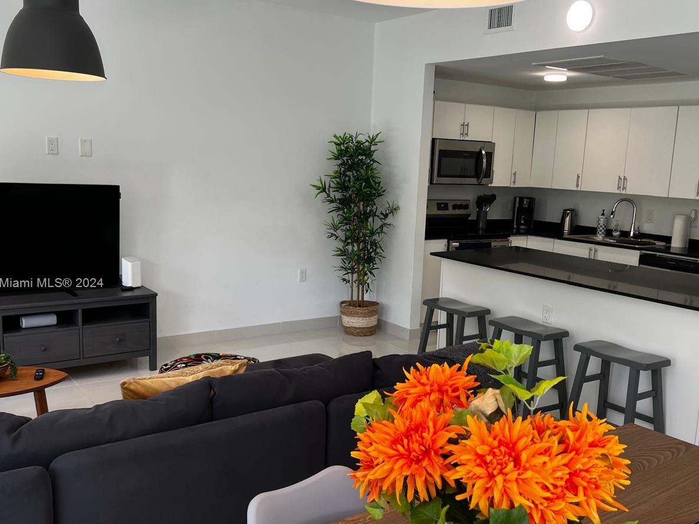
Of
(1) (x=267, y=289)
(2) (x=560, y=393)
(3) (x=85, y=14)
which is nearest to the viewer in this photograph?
(2) (x=560, y=393)

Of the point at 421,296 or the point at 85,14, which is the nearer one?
the point at 85,14

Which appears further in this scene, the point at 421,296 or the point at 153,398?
the point at 421,296

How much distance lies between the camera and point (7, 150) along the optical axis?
16.2ft

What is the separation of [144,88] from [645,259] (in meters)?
4.42

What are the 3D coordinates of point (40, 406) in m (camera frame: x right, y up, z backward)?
(-1.58, -0.74, -3.70)

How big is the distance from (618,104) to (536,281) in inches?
134

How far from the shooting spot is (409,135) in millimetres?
6116

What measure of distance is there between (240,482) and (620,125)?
18.5 ft

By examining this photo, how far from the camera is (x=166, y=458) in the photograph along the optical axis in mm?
2228

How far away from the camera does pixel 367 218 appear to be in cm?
618

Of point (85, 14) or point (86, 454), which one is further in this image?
point (85, 14)

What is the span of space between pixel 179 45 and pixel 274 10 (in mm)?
895

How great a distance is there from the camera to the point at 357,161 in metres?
6.11

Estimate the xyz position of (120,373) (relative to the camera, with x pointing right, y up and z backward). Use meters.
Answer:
(-1.62, -0.79, -5.08)

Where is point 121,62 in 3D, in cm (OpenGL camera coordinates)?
(-164, 144, -526)

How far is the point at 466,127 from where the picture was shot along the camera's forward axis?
709cm

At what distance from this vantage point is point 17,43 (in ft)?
11.0

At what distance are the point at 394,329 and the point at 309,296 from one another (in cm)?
83

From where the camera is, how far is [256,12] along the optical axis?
5.82 meters

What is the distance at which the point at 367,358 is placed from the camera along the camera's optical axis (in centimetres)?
278

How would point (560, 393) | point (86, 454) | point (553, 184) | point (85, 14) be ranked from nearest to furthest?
1. point (86, 454)
2. point (560, 393)
3. point (85, 14)
4. point (553, 184)

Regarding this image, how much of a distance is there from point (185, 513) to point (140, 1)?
4140mm
